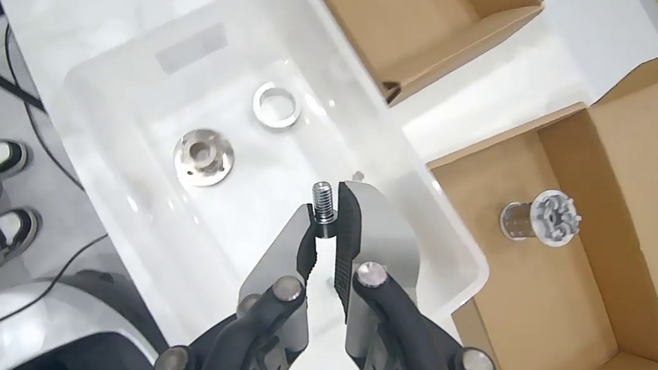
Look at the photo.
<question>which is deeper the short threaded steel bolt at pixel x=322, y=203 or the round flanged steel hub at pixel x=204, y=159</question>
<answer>The round flanged steel hub</answer>
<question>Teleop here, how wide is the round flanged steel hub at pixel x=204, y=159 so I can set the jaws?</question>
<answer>5.7 centimetres</answer>
